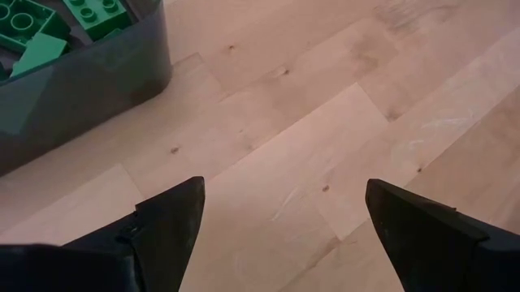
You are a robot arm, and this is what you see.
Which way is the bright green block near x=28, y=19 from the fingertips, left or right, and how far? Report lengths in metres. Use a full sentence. Centering the tool tip on the bright green block near x=28, y=19 calls for a sideways translation of 0.170 m left.
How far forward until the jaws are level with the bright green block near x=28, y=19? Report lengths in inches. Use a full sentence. Along where the gripper points, the separation between its tips and the bright green block near x=28, y=19 is 4.0 in.
